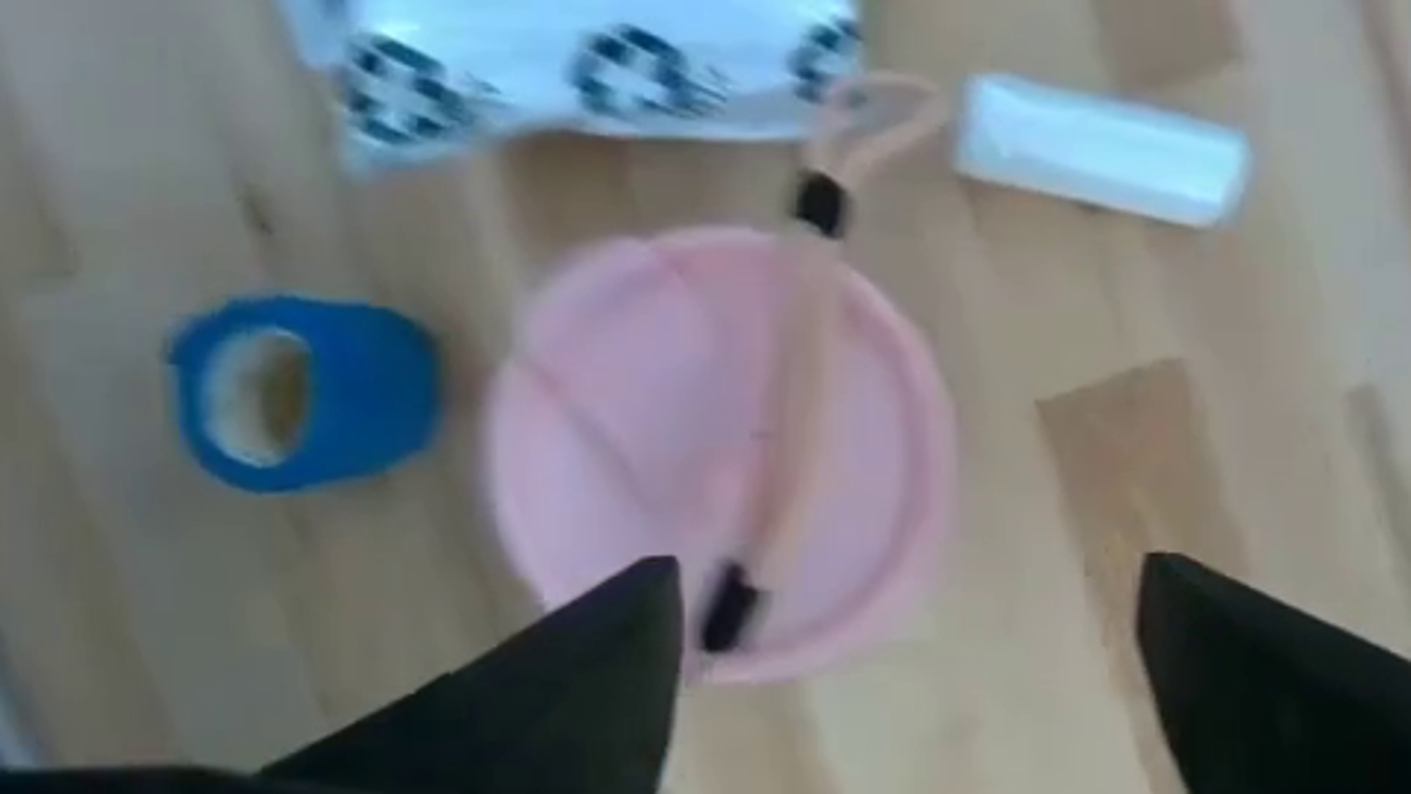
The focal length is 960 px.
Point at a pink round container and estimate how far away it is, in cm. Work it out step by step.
Pixel: (724, 451)
Opposite edges: (515, 356), (937, 544)
Apparent size = sqrt((937 - 515)^2 + (544 - 356)^2) = 462 px
Actual size: about 8.8 cm
Distance = focal length * actual size / apparent size = 960 * 8.8 / 462 = 18.3 cm
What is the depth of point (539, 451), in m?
0.18
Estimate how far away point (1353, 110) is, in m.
0.27
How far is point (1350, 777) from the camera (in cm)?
7.1
